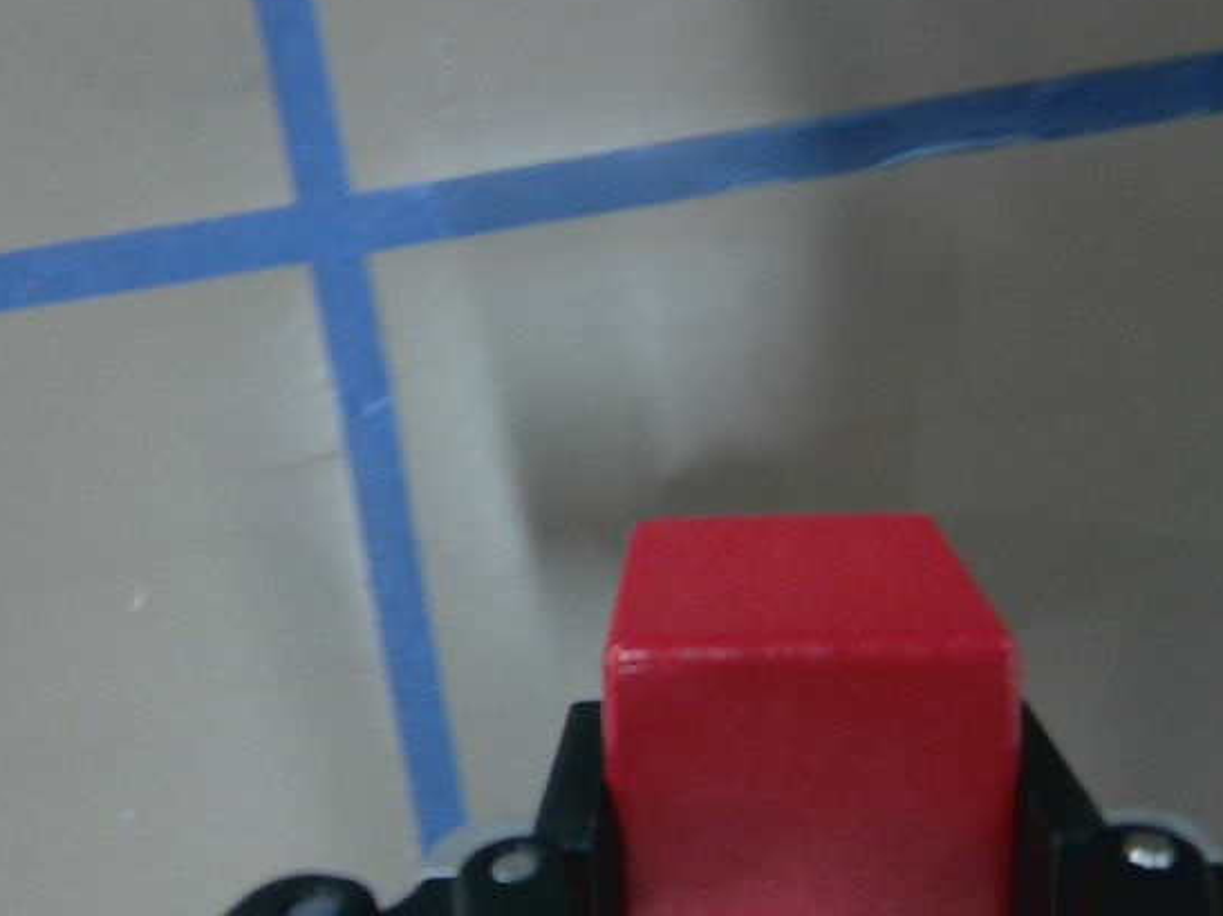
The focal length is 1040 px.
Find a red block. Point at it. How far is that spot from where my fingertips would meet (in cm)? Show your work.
Where the fingertips would meet: at (794, 755), depth ≈ 16.0 cm
Red block: at (814, 690), depth ≈ 12.3 cm
Forward = object depth − fingertip depth = 12.3 − 16.0 = -3.7 cm
Right of the fingertips ≈ -0.1 cm
Down from the fingertips ≈ -2.1 cm
Straight-line distance = √(forward² + right² + down²) = √((-3.7)² + (-0.1)² + (-2.1)²) = 4.3 cm
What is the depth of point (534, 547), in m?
0.188
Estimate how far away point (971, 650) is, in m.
0.124
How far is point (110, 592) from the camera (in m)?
0.191
